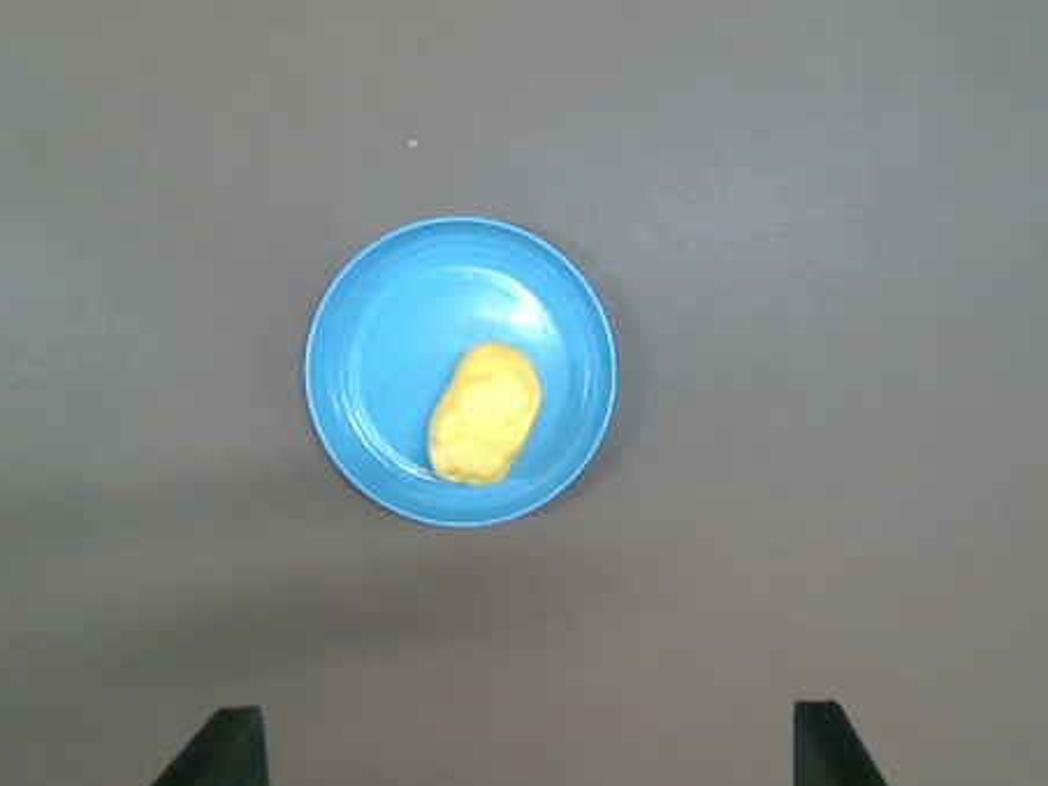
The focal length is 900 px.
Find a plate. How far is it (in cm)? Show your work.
Position in the image: (365, 330)
Edge pixels: (350, 261), (572, 482)
Apparent size = sqrt((572 - 350)**2 + (482 - 261)**2) = 313 px
Actual size ~ 19.9 cm
Distance from the camera = focal length * actual size / apparent size = 900 * 19.9 / 313 = 57.2 cm
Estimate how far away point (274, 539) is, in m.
0.60
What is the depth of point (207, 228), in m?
0.58
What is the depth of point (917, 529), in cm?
61.4
